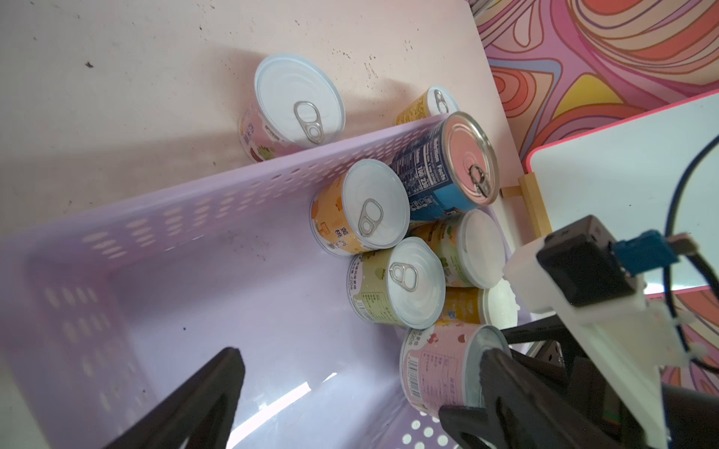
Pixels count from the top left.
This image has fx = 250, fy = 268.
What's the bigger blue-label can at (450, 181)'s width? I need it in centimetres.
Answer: 10 cm.
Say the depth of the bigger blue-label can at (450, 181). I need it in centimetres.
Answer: 21 cm.
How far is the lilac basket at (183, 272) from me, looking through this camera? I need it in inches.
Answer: 7 in.
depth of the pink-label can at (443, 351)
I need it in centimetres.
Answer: 20 cm.
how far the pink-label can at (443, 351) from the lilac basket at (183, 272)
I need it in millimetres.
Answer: 203 mm.
